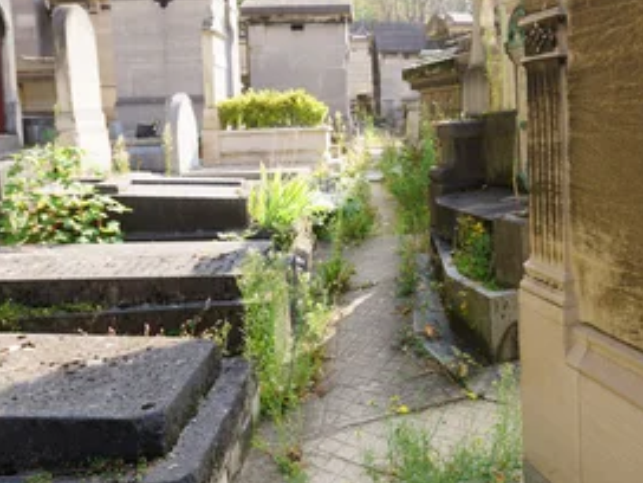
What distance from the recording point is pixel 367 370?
482 cm

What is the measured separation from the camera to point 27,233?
5.87 meters

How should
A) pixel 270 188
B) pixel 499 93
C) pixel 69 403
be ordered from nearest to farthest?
pixel 69 403 < pixel 270 188 < pixel 499 93

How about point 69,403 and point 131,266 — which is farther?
point 131,266

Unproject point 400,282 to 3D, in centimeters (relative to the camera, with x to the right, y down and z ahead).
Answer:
(78, 38, 649)

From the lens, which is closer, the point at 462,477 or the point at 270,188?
the point at 462,477

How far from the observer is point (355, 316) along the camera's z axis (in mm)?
5941

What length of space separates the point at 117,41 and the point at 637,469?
46.1 feet

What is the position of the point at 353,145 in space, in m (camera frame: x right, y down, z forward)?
(0.65, -1.88, 12.99)

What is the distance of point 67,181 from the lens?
21.3 feet

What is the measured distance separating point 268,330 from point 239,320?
0.22 metres

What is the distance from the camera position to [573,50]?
2.22m

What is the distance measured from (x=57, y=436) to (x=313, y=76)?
1626 cm

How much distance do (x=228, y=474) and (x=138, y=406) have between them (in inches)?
25.4

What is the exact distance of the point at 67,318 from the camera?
440 centimetres

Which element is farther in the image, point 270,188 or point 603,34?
point 270,188

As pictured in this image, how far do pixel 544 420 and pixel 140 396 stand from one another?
1688 mm

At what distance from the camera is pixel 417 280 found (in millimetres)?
6354

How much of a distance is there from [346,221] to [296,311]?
337 centimetres

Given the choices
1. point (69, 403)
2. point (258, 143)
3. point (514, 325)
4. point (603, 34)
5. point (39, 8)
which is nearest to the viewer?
point (603, 34)

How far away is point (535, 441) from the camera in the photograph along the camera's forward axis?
2.67 metres

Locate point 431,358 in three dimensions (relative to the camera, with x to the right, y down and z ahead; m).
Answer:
(0.79, 0.81, 4.82)

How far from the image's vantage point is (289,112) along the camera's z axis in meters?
11.9
